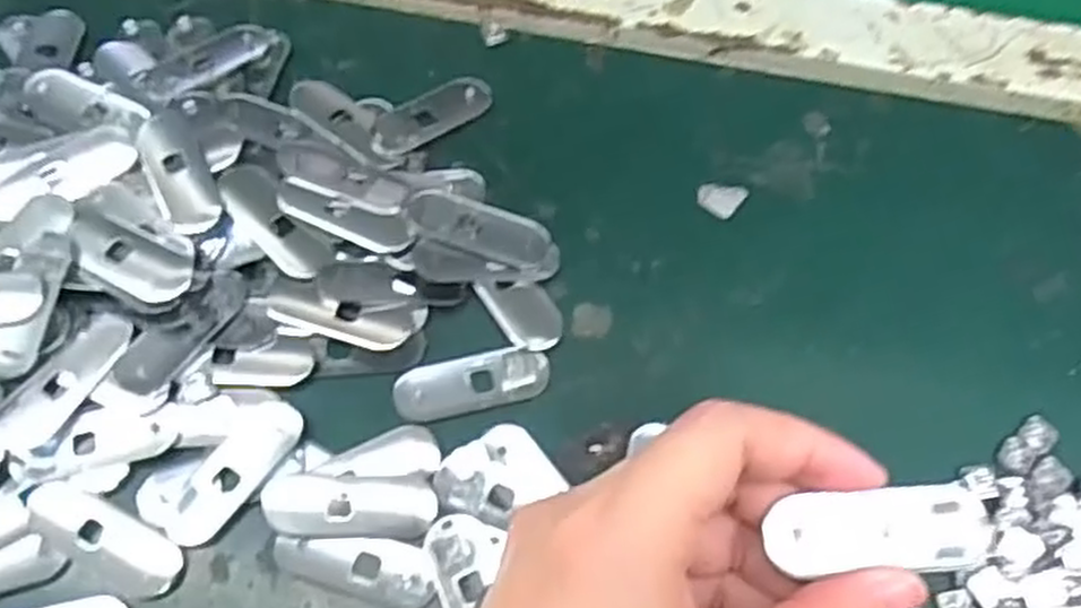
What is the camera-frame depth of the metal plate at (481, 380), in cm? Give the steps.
Edges: (393, 401), (550, 365)
Real span across the line of sight ~ 5.3 cm
Apparent span = sqrt((550 - 393)**2 + (401 - 365)**2) = 161 px
Focal length ~ 870 px
Depth = focal length * real span / apparent span = 870 * 5.3 / 161 = 28.6 cm
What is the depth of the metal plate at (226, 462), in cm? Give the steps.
Edges: (290, 404), (170, 539)
Real span across the line of sight ~ 5.6 cm
Apparent span = sqrt((290 - 170)**2 + (539 - 404)**2) = 181 px
Depth = focal length * real span / apparent span = 870 * 5.6 / 181 = 26.9 cm
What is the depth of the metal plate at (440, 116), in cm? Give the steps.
Edges: (371, 146), (490, 86)
Real span across the line of sight ~ 5.0 cm
Apparent span = sqrt((490 - 371)**2 + (146 - 86)**2) = 133 px
Depth = focal length * real span / apparent span = 870 * 5.0 / 133 = 32.7 cm
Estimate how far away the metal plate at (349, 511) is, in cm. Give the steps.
Edges: (261, 506), (438, 507)
Real span across the line of sight ~ 5.4 cm
Apparent span = sqrt((438 - 261)**2 + (507 - 506)**2) = 177 px
Depth = focal length * real span / apparent span = 870 * 5.4 / 177 = 26.5 cm
